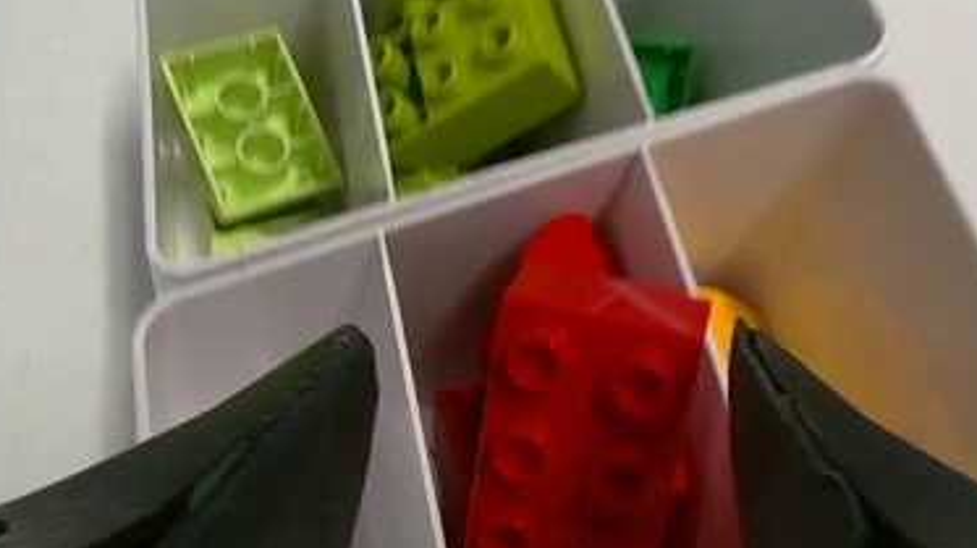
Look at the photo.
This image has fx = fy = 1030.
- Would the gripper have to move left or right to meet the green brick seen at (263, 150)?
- left
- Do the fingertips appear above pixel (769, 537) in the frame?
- yes
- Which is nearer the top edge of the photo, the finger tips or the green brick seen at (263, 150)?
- the green brick seen at (263, 150)
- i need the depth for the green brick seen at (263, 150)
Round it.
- around 27 cm
